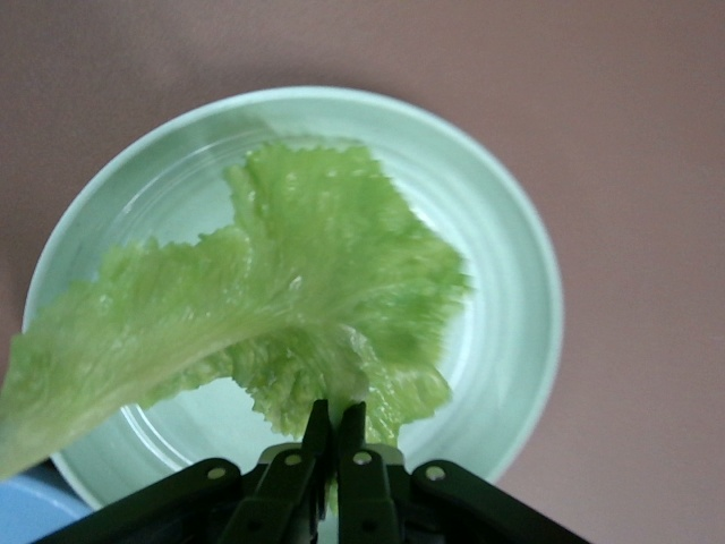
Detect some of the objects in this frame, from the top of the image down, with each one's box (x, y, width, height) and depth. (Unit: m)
light green plate: [25, 87, 538, 421]; 0.200 m
blue plate: [0, 466, 91, 78]; 0.165 m

